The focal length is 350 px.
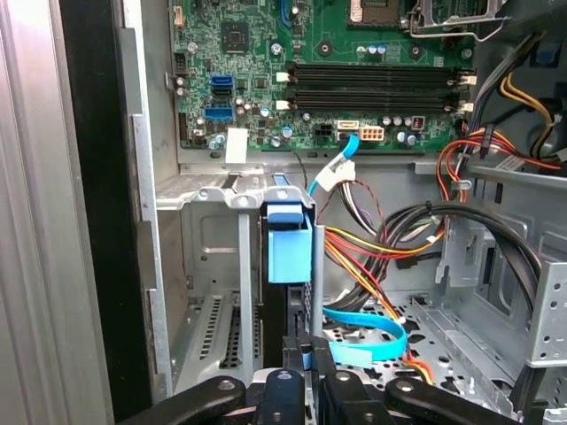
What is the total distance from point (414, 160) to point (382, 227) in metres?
0.075

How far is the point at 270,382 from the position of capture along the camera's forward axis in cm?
10.8

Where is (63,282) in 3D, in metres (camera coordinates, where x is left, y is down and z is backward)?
(0.211, 0.062, -0.332)

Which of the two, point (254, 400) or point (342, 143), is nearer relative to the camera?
point (254, 400)

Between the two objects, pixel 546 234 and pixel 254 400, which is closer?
pixel 254 400

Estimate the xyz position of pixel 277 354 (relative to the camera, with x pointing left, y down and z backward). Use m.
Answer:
(0.003, 0.073, -0.186)

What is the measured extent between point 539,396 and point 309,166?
0.229 metres

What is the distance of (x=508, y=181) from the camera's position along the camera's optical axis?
0.252m

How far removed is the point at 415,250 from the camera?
0.267 meters

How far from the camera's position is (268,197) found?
161 millimetres

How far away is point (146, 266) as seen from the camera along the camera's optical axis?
154 millimetres

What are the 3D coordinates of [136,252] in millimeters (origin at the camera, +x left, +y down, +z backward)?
(63, 15, -149)

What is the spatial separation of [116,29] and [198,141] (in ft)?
0.506

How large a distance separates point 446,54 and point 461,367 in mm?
246

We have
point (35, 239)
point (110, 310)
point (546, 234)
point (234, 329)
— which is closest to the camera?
point (110, 310)

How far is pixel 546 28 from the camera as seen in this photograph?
0.869ft

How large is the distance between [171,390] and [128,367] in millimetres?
27

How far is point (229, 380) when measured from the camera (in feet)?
0.339

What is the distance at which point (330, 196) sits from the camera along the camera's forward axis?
0.313 meters

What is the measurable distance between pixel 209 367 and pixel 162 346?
0.217 feet

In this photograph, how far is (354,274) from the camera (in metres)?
0.265

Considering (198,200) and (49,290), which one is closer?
(198,200)

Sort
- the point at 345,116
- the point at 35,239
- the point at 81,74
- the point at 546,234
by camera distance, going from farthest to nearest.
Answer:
the point at 35,239 > the point at 345,116 > the point at 546,234 > the point at 81,74
